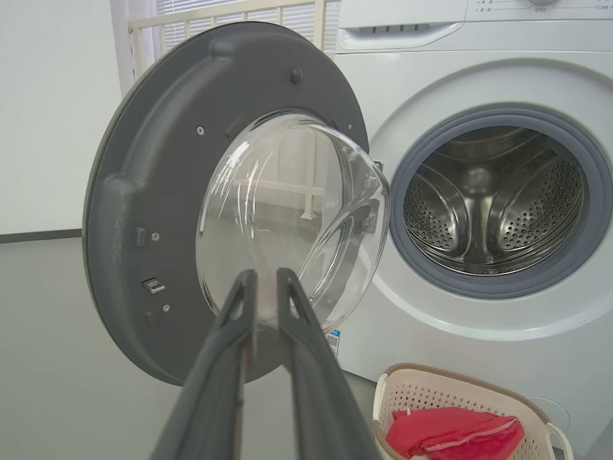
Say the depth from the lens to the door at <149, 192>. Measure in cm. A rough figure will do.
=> 26cm
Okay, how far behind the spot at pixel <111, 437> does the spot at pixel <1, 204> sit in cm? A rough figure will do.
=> 71cm
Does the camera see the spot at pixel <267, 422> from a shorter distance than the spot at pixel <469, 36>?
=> No
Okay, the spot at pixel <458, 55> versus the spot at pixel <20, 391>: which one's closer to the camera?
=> The spot at pixel <458, 55>
